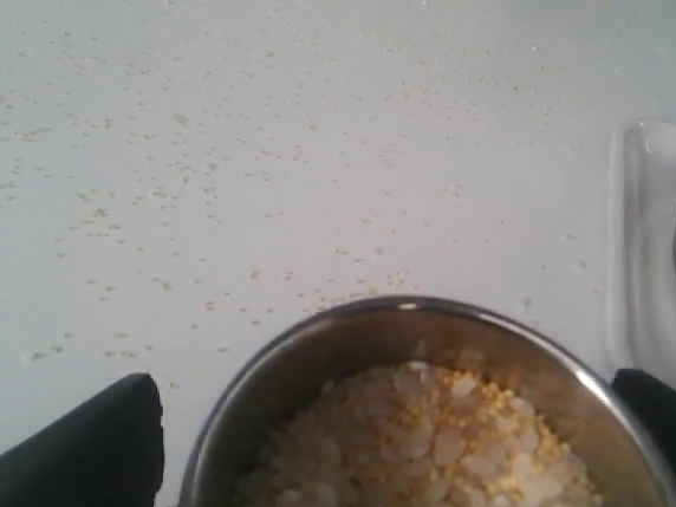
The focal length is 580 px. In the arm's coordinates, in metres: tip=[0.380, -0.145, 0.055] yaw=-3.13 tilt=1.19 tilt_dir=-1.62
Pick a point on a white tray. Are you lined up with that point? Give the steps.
White tray: at (657, 158)
Spot straight below the gripper: (384, 412)
Offset right in the image ~ 0.144 m
Offset up in the image ~ 0.180 m
Image right, in the arm's axes = (cos(yaw), sin(yaw)) = (cos(-3.13), sin(-3.13)) = (-1.000, -0.012)
Image up, in the arm's axes = (-sin(yaw), cos(yaw)) = (0.012, -1.000)
Move = offset right * image right + offset up * image up = 0.144 * (-1.000, -0.012) + 0.180 * (0.012, -1.000) = (-0.142, -0.182) m
New position = tip + move = (0.380, -0.145) + (-0.142, -0.182) = (0.238, -0.327) m
Length of the move = sqrt((-0.142)**2 + (-0.182)**2) = 0.231 m
Lined up (within 0.02 m)? 0.231 >= 0.02, so no
